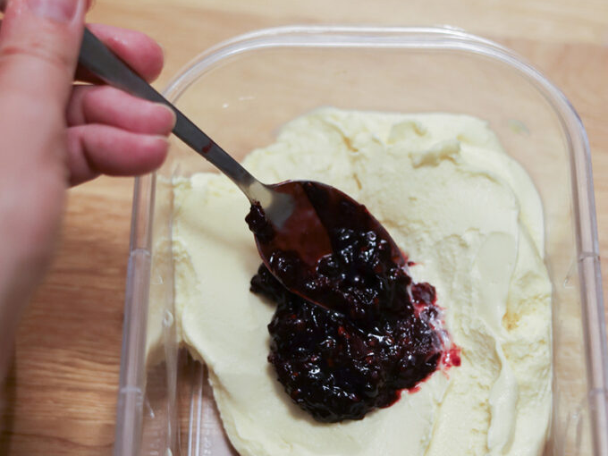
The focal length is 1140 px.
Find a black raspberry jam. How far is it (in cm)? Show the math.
Position in the image: (362, 324)
Opposite edges: (305, 182), (380, 406)
Size in pixels = √((380 - 305)² + (406 - 182)²) = 236 px
Actual size ≈ 6.9 cm
Depth = focal length × actual size / size in pixels = 1140 × 6.9 / 236 = 33.3 cm
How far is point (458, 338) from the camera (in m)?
0.34
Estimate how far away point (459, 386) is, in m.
0.34
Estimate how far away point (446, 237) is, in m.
0.35
